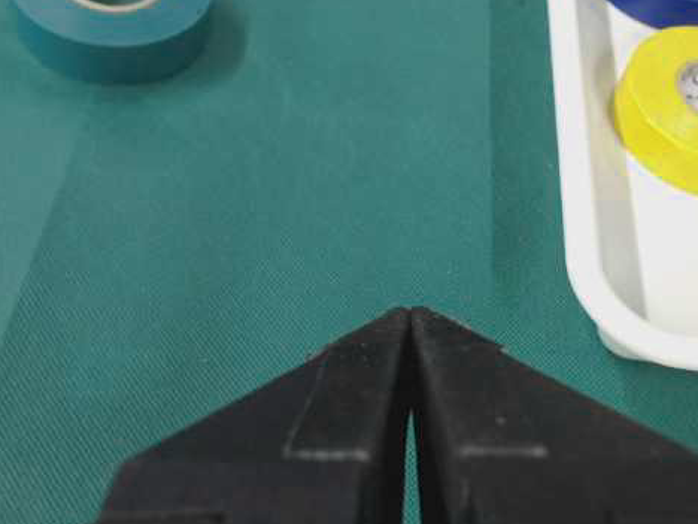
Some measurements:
- Now determine: pixel (x=343, y=491) or pixel (x=172, y=153), which is farther from the camera?
- Pixel (x=172, y=153)
- Give me the depth of pixel (x=634, y=78). (Unit: inches)
- 13.2 in
- Check whether the distance from the camera to the teal roll at (x=42, y=11) exceeds 6.2 in. (yes/no)
- Yes
- how far away is pixel (x=446, y=221) from the camera in this shot
(Unit: inches)
- 12.3 in
- Tell me the distance between the camera and pixel (x=670, y=370). (Unit: inches)
- 11.3 in
- Need depth of pixel (x=269, y=145) from the camera. (Unit: inches)
- 12.9 in
- how far away is pixel (x=483, y=481) from the camera in this shot
(Unit: inches)
- 3.1 in
